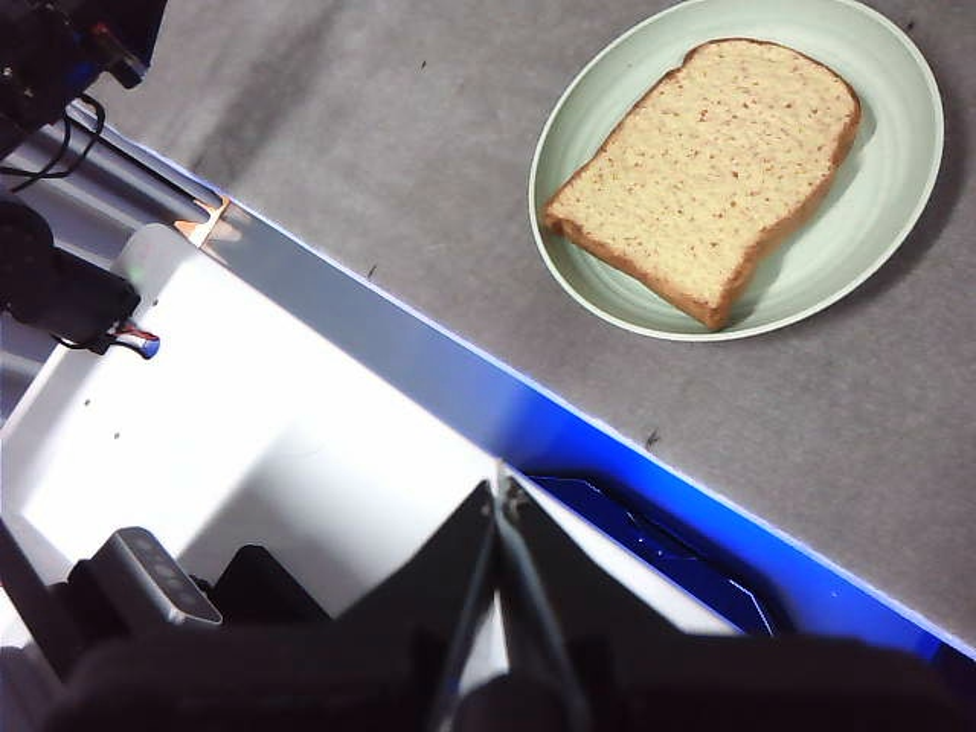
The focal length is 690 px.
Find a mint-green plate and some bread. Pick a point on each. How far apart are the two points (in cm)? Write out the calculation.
Mint-green plate: pixel (873, 206), depth: about 32.3 cm
Bread: pixel (717, 166), depth: about 34.2 cm
Offset across the image: about 7.1 cm
Depth offset = 34.2 - 32.3 = 1.9 cm
Straight-line distance = sqrt(offset across the image^2 + depth offset^2) = sqrt(7.1^2 + 1.9^2) = 7.3 cm
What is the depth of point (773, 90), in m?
0.344
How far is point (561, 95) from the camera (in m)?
0.426
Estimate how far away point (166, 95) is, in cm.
59.9
